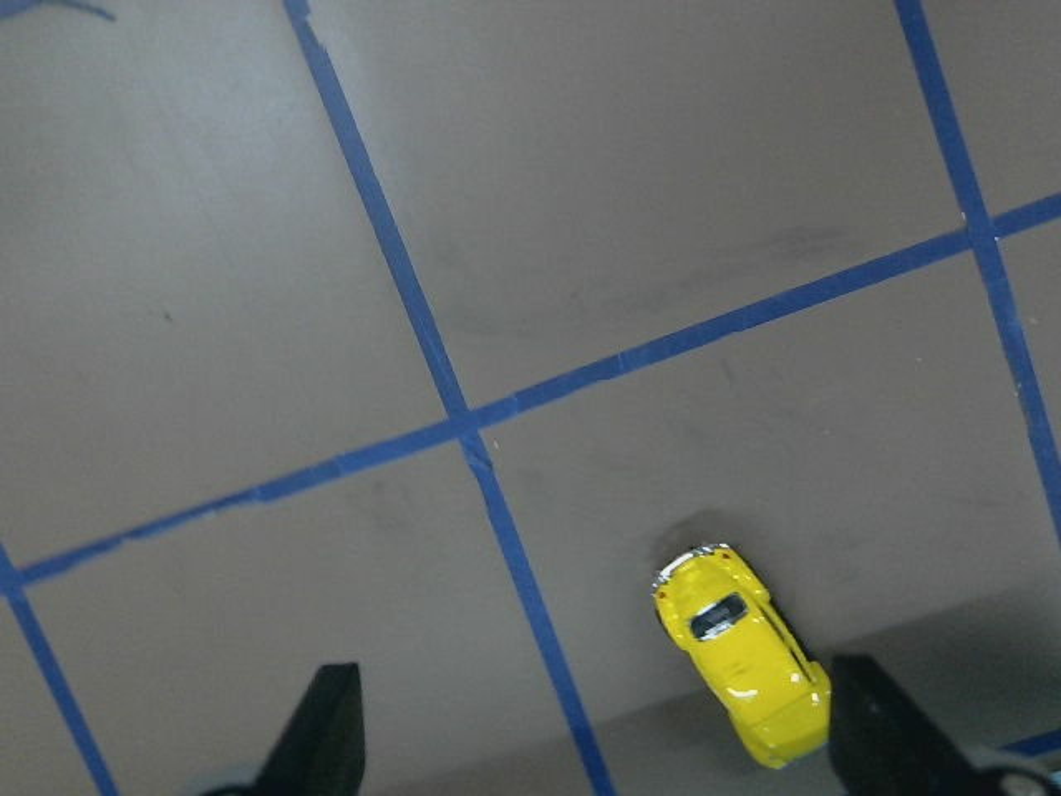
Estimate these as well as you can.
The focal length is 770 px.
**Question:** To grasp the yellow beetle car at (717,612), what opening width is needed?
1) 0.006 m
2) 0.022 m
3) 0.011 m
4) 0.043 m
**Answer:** 4

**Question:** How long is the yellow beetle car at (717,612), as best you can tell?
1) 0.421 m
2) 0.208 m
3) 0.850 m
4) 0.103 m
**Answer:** 4

